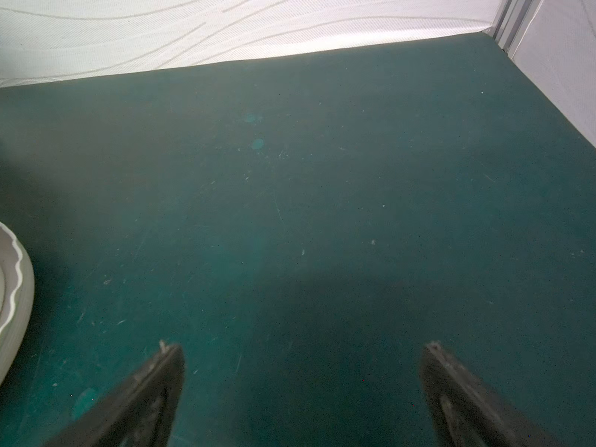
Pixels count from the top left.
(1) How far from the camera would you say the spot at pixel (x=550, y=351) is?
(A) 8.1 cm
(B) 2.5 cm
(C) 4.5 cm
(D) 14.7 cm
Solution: D
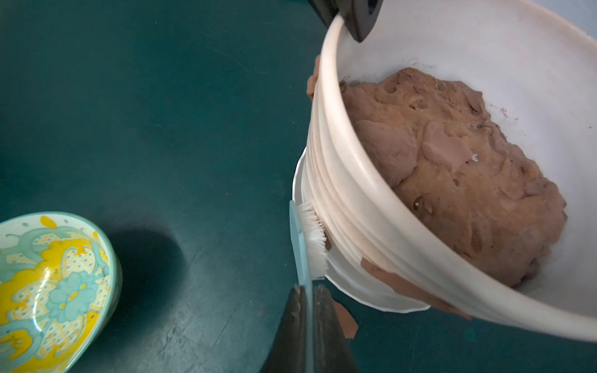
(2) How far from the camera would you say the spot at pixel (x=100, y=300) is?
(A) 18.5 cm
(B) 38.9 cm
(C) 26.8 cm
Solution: A
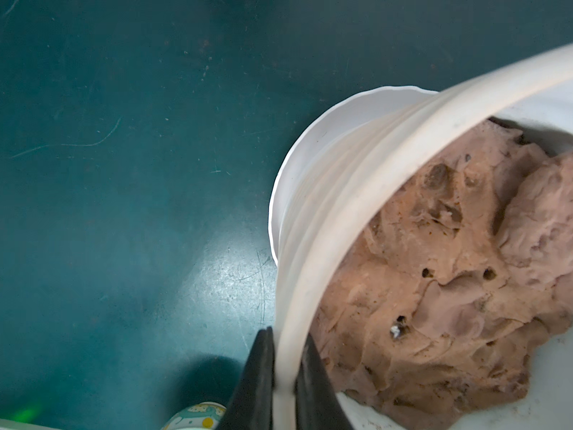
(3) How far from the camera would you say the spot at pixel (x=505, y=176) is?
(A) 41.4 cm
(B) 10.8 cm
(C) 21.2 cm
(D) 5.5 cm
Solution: B
